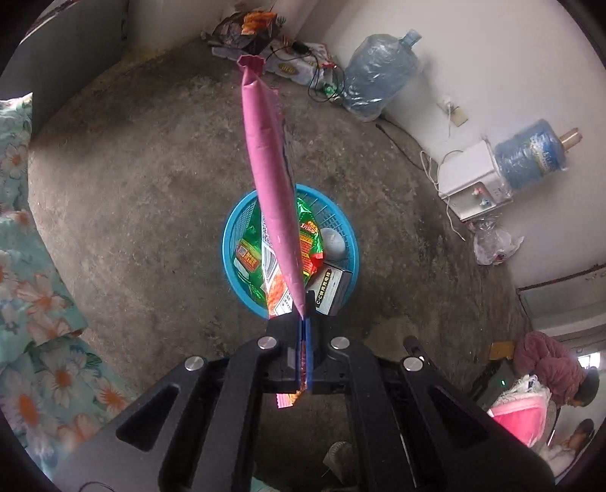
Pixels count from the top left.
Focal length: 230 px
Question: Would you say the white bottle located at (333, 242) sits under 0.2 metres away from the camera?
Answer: no

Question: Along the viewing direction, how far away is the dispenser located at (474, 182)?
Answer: 0.884 metres, roughly.

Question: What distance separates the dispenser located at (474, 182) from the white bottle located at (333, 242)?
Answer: 0.927 metres or so.

